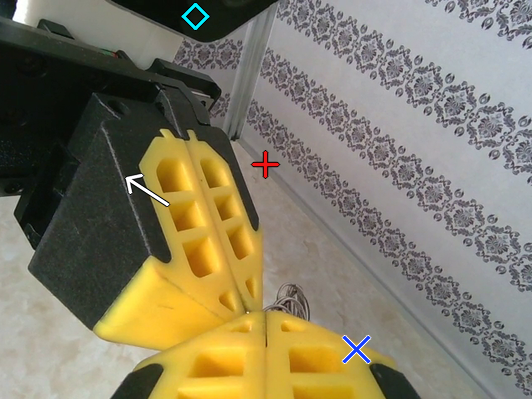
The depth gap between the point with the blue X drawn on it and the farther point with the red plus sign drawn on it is 0.783 m.
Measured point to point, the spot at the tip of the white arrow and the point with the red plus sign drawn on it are 0.779 m apart.
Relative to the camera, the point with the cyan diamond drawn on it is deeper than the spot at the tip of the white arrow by 0.021 m.
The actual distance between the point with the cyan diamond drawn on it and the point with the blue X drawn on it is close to 0.100 m.
